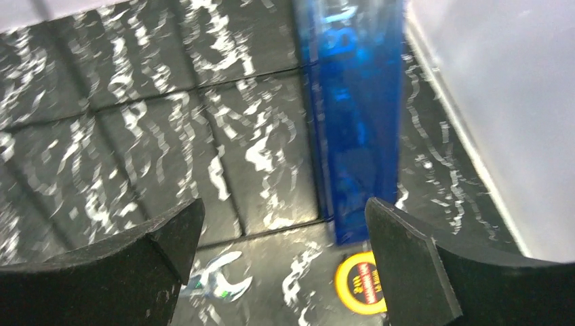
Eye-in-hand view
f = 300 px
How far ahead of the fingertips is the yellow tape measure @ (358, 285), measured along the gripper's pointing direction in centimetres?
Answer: About 1.2 centimetres.
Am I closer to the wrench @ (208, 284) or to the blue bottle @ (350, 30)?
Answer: The blue bottle.
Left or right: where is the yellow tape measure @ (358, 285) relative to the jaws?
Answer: Right.
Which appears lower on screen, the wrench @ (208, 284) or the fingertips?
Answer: The wrench @ (208, 284).
